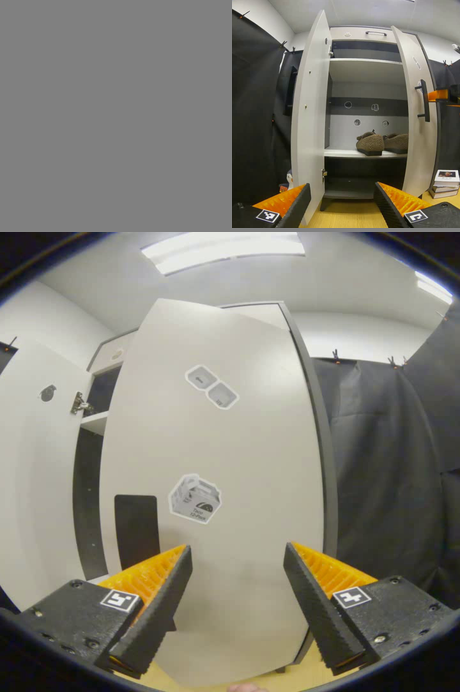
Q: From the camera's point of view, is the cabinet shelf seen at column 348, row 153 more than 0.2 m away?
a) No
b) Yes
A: b) Yes
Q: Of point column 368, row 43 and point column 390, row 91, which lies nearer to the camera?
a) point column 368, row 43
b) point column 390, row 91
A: a) point column 368, row 43
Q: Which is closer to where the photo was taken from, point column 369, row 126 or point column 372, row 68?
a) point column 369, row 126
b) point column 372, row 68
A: b) point column 372, row 68
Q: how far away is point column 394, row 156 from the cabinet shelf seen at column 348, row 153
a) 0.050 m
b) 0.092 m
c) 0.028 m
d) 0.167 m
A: d) 0.167 m
